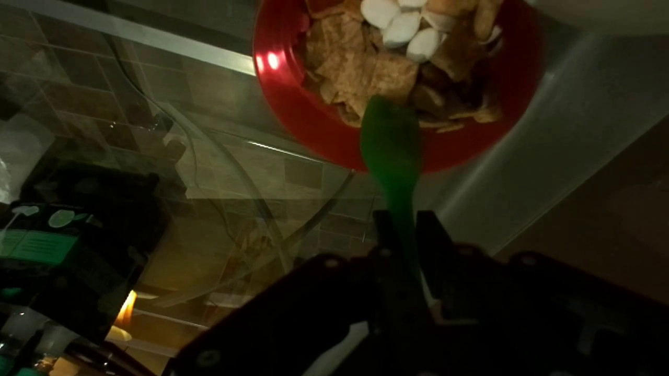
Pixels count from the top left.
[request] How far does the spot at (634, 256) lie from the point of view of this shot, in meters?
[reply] The spot at (634, 256) sits about 0.286m away.
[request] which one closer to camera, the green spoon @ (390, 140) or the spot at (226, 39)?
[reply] The green spoon @ (390, 140), I think.
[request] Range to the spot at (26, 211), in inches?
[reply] The depth is 15.9in.
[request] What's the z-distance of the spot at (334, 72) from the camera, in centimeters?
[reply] It's about 18.7cm away.
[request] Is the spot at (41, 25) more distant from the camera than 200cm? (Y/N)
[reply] N
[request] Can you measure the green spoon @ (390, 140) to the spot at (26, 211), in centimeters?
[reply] It's about 42.3cm.
